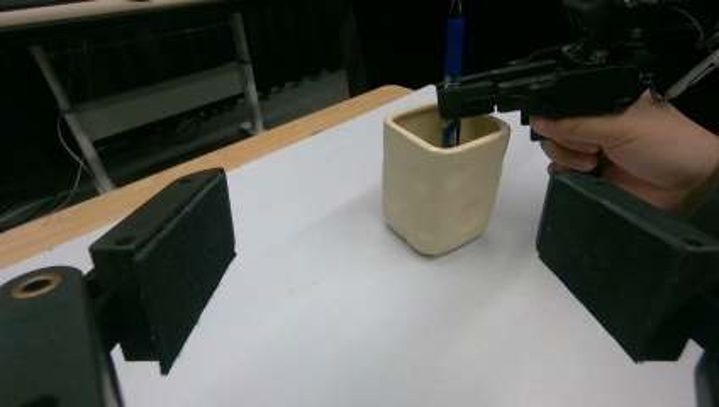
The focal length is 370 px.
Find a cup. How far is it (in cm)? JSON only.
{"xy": [440, 182], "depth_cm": 27.1}
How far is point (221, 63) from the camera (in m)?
2.12
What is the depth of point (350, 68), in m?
1.59
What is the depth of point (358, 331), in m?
0.27
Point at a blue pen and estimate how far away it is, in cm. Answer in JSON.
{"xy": [455, 21], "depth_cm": 26.4}
